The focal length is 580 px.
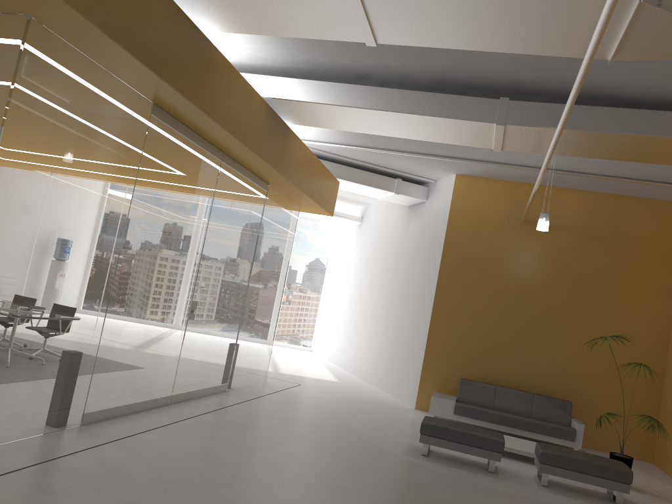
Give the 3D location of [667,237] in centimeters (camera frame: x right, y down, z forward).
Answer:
(579, -25, 1015)

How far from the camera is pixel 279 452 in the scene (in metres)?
6.06

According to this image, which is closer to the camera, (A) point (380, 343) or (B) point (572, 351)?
(B) point (572, 351)

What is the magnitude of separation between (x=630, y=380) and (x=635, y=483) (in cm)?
248

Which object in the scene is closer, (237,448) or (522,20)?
(522,20)

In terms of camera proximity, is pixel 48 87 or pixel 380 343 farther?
pixel 380 343

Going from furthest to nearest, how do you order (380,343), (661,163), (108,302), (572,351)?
(380,343)
(572,351)
(661,163)
(108,302)

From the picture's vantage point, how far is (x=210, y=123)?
630cm

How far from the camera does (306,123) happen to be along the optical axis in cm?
824

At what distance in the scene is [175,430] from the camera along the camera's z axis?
6.15 m

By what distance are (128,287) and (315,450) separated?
2.68 metres

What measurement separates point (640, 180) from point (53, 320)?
28.5ft

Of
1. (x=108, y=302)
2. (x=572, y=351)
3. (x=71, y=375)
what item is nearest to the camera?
(x=71, y=375)

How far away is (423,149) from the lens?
394 inches

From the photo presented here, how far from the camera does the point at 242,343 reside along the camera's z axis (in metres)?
9.26

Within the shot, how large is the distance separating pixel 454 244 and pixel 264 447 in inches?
241

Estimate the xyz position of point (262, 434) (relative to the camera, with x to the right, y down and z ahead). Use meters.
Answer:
(-0.85, 2.09, 6.69)

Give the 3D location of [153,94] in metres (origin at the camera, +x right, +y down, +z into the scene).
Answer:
(-1.78, -1.53, 5.68)

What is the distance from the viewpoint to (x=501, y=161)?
9825 millimetres

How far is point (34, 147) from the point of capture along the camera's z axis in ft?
14.9

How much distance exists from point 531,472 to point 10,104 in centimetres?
694

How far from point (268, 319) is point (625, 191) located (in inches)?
262

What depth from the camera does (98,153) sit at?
17.3 ft
